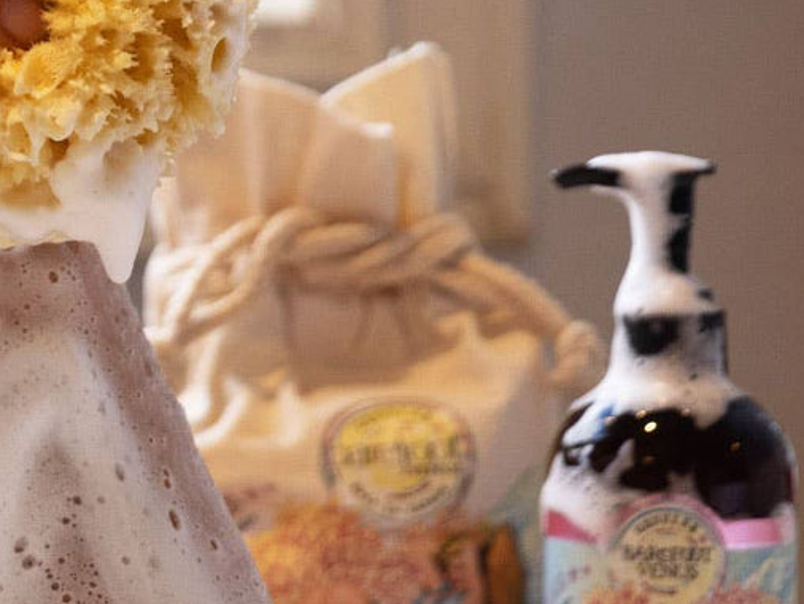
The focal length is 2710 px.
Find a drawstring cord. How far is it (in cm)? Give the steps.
Location: (364, 274)
Opposite edges: (170, 258), (596, 331)
Apparent size = sqrt((596 - 170)^2 + (331 - 258)^2) = 432 px
Physical size: about 12.4 cm
Depth = focal length * physical size / apparent size = 2710 * 12.4 / 432 = 77.8 cm
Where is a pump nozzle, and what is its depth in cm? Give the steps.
Location: (649, 197)
Opposite edges: (596, 156), (690, 232)
Apparent size = sqrt((690 - 596)^2 + (232 - 156)^2) = 121 px
Physical size: about 3.1 cm
Depth = focal length * physical size / apparent size = 2710 * 3.1 / 121 = 69.4 cm
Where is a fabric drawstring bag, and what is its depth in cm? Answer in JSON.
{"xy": [374, 426], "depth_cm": 76.4}
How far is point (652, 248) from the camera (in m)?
0.688
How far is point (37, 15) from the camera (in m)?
0.469
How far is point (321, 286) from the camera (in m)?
0.779
